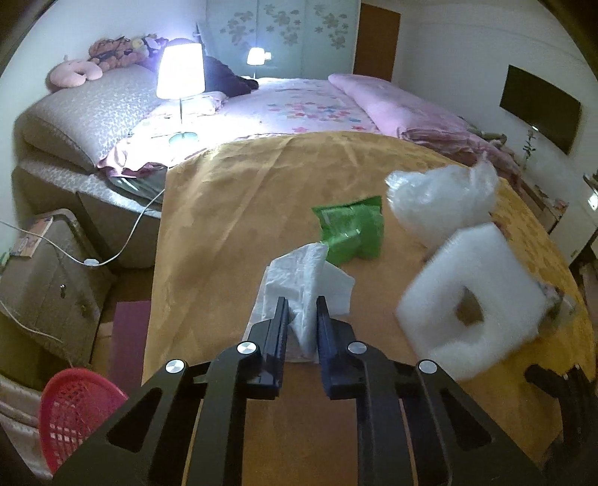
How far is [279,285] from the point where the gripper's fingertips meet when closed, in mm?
22

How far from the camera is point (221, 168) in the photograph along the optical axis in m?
0.240

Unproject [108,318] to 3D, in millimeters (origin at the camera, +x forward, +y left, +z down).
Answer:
(671, 777, 283)

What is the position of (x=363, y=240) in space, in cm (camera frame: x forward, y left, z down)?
(16.4, -4.7, -0.6)

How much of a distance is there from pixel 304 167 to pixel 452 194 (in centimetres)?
16.5

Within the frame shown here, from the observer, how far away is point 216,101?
0.932m

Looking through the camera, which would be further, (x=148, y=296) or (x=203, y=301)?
(x=148, y=296)

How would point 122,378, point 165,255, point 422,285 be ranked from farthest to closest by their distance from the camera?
point 122,378 > point 165,255 > point 422,285

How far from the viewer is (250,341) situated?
8.0 centimetres

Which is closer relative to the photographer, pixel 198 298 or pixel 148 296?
pixel 198 298

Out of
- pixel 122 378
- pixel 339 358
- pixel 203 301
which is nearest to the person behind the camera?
pixel 339 358

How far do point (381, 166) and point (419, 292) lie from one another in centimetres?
21.5

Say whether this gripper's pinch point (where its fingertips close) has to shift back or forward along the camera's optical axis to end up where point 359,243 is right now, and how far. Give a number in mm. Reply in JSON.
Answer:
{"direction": "forward", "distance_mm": 33}

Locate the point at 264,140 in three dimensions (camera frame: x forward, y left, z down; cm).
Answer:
(30.1, 4.9, -15.4)

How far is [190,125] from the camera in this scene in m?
0.762

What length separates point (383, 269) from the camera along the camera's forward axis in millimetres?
166

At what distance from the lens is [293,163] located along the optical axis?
0.847 ft

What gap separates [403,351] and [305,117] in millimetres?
930

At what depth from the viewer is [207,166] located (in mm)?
249

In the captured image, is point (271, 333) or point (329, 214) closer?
point (271, 333)

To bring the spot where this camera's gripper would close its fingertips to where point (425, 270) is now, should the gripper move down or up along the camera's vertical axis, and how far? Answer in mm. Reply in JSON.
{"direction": "up", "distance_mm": 23}

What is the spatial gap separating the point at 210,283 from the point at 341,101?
134.4 cm

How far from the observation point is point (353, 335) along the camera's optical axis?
0.087m

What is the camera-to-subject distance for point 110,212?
0.579m

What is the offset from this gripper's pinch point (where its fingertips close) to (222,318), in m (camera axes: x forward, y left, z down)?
(0.001, 0.046, 0.008)

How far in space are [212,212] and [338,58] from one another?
368.2cm

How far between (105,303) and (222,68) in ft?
4.787
